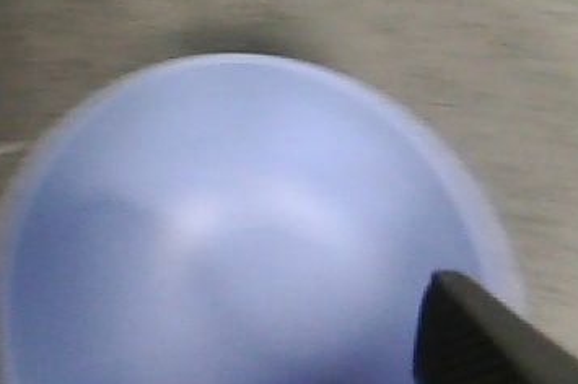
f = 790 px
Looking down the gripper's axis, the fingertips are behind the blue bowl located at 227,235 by 6 inches.
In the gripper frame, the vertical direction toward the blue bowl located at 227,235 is down.
